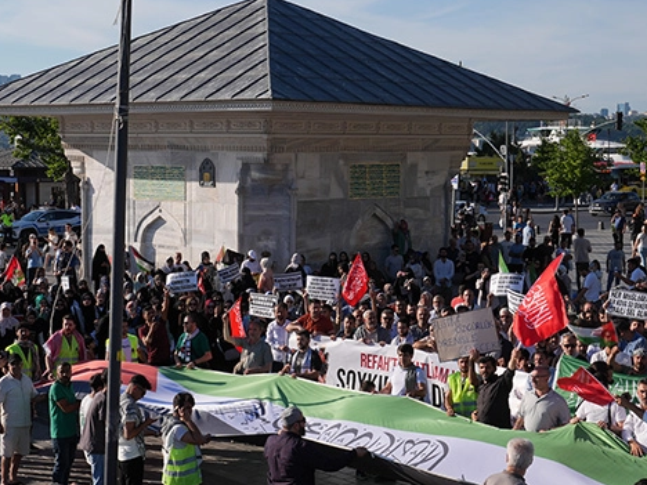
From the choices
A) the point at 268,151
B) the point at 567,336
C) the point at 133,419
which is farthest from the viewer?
the point at 268,151

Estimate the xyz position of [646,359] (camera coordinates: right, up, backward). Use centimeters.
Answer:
(352, -129, -1192)

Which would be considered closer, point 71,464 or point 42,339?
point 71,464

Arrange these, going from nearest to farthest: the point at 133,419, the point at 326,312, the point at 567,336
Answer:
the point at 133,419, the point at 567,336, the point at 326,312

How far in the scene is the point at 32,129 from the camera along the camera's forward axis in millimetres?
57989

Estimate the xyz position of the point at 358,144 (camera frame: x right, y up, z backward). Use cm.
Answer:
(78, 219, -2426)

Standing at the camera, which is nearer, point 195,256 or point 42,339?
point 42,339

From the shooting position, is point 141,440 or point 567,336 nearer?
point 141,440

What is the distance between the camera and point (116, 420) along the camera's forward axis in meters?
9.58

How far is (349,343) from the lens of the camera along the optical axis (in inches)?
598

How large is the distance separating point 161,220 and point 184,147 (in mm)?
1993

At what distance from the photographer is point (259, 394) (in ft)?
38.8

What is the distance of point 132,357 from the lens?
15.3 metres

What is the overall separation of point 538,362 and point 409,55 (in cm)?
1741

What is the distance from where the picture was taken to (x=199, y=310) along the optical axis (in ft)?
55.5

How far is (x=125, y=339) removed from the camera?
49.8 feet

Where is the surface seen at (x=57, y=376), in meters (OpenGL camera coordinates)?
(-2.98, -1.50, -11.89)

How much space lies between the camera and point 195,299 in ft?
54.6

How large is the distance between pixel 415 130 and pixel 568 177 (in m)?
30.2

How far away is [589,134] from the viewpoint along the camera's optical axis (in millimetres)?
62711

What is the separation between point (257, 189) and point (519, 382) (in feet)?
37.8

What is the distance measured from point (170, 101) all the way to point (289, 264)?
4.13 meters

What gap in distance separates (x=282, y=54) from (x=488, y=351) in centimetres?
1178
